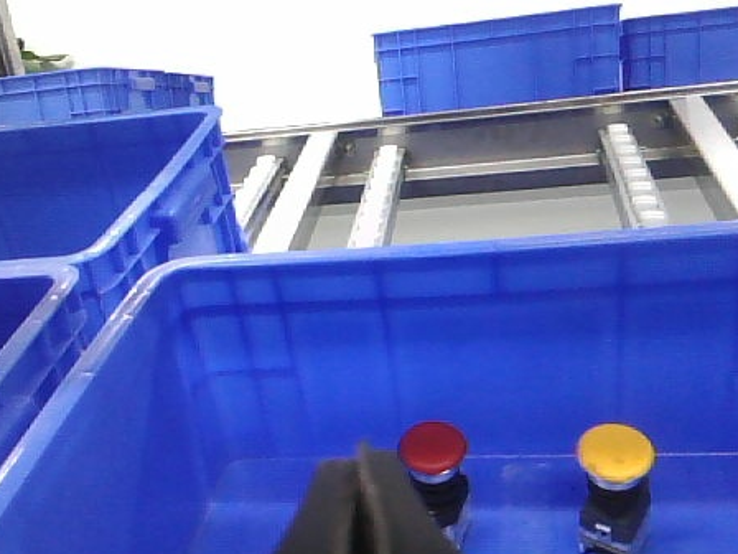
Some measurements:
Is the separation between pixel (467, 538) and the camera under 70 centimeters?
yes
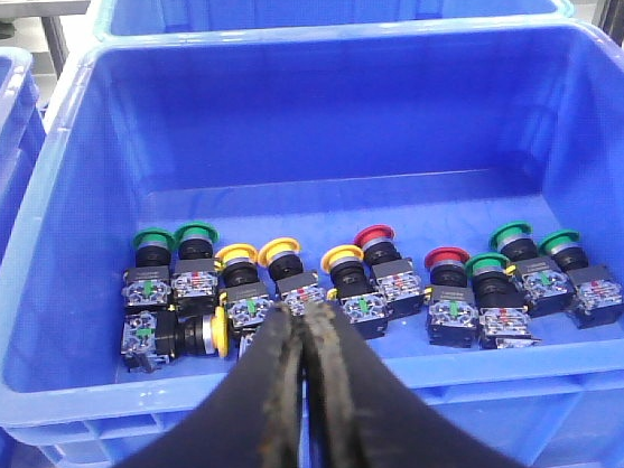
Is the separation between pixel (394, 262) and the camera under 100 centimeters?
yes
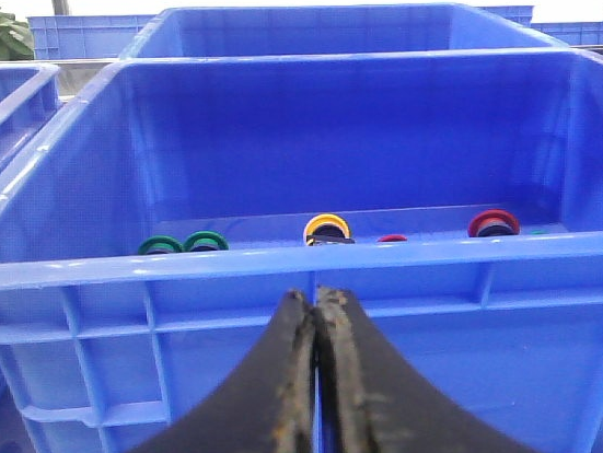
Is the separation between pixel (108, 218) and the camera under 20 centimeters?
no
